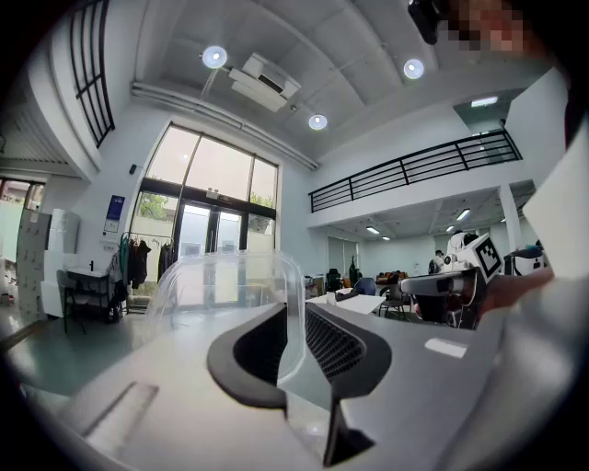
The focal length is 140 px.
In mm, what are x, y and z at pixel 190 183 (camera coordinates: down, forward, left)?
(-1173, 2616, 2320)

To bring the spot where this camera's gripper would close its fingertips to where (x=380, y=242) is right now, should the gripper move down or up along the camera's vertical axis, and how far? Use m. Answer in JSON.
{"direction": "down", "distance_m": 0.329}

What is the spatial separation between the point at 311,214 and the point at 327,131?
10.466 feet

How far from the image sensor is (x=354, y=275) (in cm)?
589.9

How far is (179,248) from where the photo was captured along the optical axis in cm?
236.1

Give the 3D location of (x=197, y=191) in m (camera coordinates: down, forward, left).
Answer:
(-0.968, 2.656, 2.139)

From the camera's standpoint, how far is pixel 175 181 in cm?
235.0

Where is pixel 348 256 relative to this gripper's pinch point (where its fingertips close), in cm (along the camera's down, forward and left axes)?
(94.6, 614.4, -258.5)

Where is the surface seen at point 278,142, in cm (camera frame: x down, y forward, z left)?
(-282.2, 372.2, 45.5)

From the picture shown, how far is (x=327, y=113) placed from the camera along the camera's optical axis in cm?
360.5

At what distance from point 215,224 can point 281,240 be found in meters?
1.71

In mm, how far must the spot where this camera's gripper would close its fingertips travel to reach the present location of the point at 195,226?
3311

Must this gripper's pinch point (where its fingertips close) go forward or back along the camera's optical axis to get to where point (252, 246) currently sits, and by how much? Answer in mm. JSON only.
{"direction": "forward", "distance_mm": 3392}

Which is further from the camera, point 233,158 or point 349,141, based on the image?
point 349,141

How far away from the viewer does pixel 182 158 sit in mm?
2468

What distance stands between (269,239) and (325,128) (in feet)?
14.32

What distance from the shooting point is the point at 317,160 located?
190.32 inches

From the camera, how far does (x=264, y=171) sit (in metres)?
4.13

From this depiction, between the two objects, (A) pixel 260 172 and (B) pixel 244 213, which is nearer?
(B) pixel 244 213

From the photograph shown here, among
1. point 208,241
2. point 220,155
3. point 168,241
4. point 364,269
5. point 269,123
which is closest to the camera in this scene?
point 168,241

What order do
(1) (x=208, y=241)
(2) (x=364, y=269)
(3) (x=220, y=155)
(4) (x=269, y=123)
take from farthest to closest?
(2) (x=364, y=269) → (4) (x=269, y=123) → (3) (x=220, y=155) → (1) (x=208, y=241)

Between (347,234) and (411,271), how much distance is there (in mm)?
3662

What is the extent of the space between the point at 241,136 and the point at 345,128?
3.48 metres

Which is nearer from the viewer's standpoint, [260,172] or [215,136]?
[215,136]

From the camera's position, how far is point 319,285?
4172 millimetres

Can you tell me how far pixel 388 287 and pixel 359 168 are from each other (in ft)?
10.50

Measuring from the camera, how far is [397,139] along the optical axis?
2.77 meters
